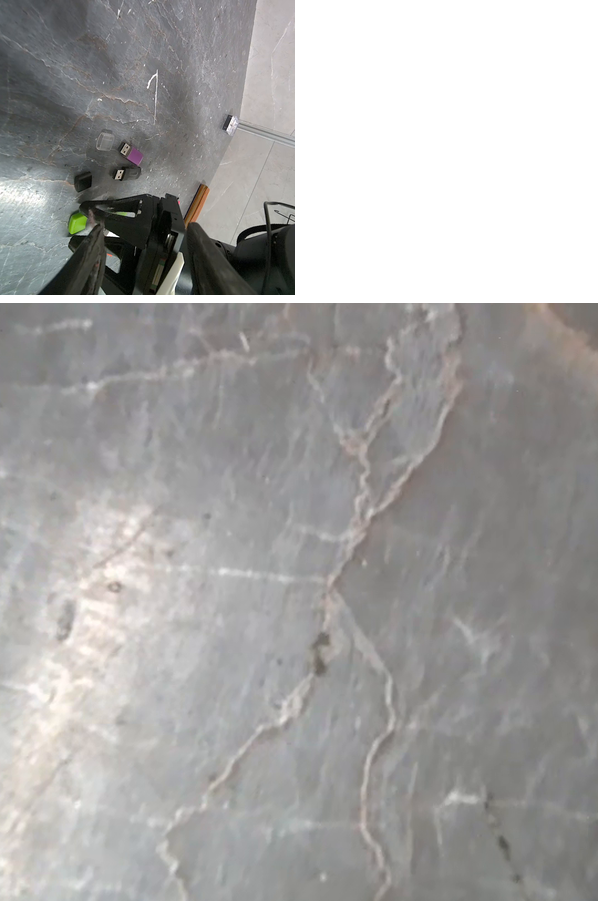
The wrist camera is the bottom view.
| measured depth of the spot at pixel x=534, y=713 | 3.9 in. |
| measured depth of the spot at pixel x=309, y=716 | 4.1 in. |
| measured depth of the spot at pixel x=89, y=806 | 4.2 in. |
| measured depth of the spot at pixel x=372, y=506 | 4.2 in. |
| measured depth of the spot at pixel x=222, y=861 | 4.0 in. |
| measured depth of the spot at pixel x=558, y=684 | 3.9 in. |
